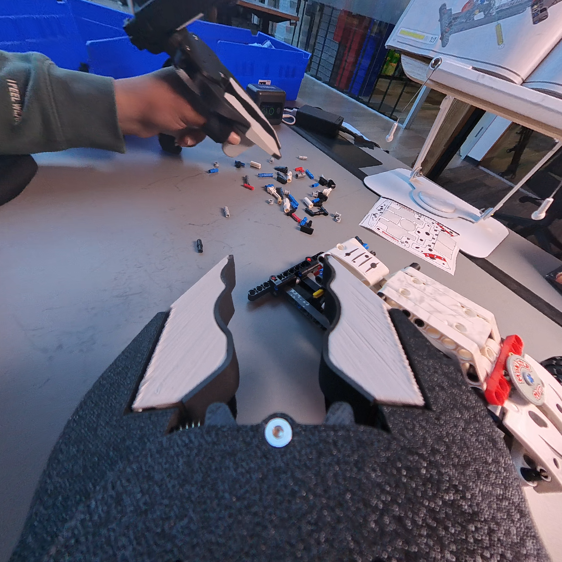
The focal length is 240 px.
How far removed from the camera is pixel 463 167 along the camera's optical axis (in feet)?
9.381

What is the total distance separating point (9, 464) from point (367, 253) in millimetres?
238

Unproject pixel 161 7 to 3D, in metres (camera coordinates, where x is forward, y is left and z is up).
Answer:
(0.219, 0.111, 0.254)

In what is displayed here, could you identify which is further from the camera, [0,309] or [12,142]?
[12,142]

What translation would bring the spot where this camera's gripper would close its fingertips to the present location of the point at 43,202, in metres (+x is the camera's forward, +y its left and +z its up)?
(0.088, 0.243, 0.066)

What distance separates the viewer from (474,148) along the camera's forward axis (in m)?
2.930

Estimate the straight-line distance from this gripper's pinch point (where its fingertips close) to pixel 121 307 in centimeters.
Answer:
13.6

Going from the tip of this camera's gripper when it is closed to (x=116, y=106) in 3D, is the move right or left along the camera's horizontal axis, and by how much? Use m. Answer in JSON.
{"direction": "left", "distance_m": 0.179}

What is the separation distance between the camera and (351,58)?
394.4 centimetres

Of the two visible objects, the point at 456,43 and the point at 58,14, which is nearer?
the point at 456,43

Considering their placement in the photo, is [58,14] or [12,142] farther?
[58,14]

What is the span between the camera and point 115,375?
6.8cm

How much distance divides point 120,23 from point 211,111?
0.406m

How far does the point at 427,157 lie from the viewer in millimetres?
2209

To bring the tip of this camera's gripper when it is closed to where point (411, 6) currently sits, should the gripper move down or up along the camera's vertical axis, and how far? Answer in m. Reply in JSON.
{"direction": "up", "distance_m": 0.366}

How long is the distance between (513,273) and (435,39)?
1.077 ft

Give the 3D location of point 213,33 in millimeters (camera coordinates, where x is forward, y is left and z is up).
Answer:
(603, 172, 633)

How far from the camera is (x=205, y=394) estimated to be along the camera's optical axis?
0.065 m

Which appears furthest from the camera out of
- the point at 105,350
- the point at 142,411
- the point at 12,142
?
the point at 12,142

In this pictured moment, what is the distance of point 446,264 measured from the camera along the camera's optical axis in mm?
307

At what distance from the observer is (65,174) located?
27.5 cm

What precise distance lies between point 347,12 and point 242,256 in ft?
18.335

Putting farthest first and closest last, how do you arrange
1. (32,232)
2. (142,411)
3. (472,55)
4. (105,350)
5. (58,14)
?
(58,14)
(472,55)
(32,232)
(105,350)
(142,411)

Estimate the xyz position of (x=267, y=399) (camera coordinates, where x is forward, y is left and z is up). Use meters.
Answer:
(0.165, 0.009, -0.083)

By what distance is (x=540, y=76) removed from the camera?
249 millimetres

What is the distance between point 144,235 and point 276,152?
0.695 ft

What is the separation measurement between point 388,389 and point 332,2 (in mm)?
5850
